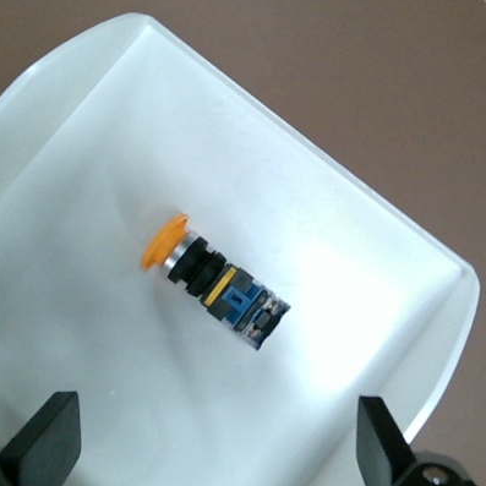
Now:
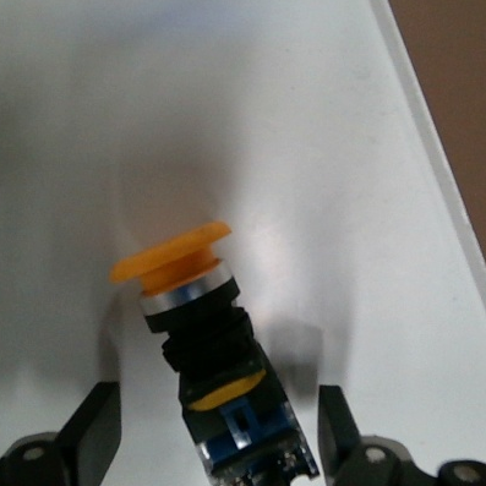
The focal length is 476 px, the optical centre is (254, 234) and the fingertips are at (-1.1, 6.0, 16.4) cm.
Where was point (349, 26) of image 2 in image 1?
[197, 83]
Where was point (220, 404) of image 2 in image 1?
[219, 294]
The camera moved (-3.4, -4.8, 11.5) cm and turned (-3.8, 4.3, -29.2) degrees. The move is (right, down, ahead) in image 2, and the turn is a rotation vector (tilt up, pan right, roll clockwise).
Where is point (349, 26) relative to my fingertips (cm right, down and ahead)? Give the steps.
In image 1: (197, 83)
Lens distortion: small
Corrected for the turn = (197, 83) rotated by (3.8, -4.3, 29.2) degrees = (252, 30)
Shift in x = 252 - 349 = -97 px
Pixels from centre = 252 - 254 = -2 px
Depth = (focal length × move right - pixels from centre × move ahead) / shift = (476 × (-3.4) - (-2) × 11.5) / (-97) = (-1618.4 - (-23)) / (-97) = -1595.4 / (-97) = 16.4 cm
Right of the camera = (x - centre x) × depth / focal length = (349 - 254) × 16.4 / 476 = 3.3 cm
Down from the camera = (y - centre y) × depth / focal length = (26 - 234) × 16.4 / 476 = -7.2 cm
From the fingertips = (right, down, depth) - fingertips = (3.3, -7.2, 16.4) - (-1.1, 6.0, 16.4) = (4.4, -13.2, 0.0) cm
If I closed now, would that point be between the fingertips? no
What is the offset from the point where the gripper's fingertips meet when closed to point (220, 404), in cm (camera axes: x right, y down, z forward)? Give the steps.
In image 1: (219, 294)
Lens distortion: small
Corrected for the turn = (219, 294) rotated by (3.8, -4.3, 29.2) degrees = (167, 230)
Shift in y = 230 - 404 = -174 px
Pixels from centre = 230 - 234 = -4 px
Depth = (focal length × move down - pixels from centre × move ahead) / shift = (476 × (-4.8) - (-4) × 11.5) / (-174) = (-2284.8 - (-46)) / (-174) = -2238.8 / (-174) = 12.9 cm
Right of the camera = (x - centre x) × depth / focal length = (220 - 254) × 12.9 / 476 = -0.9 cm
Down from the camera = (y - centre y) × depth / focal length = (404 - 234) × 12.9 / 476 = 4.6 cm
From the fingertips = (right, down, depth) - fingertips = (-0.9, 4.6, 12.9) - (-1.1, 6.0, 16.4) = (0.2, -1.4, -3.5) cm
If I closed now, would that point be between the fingertips? maybe
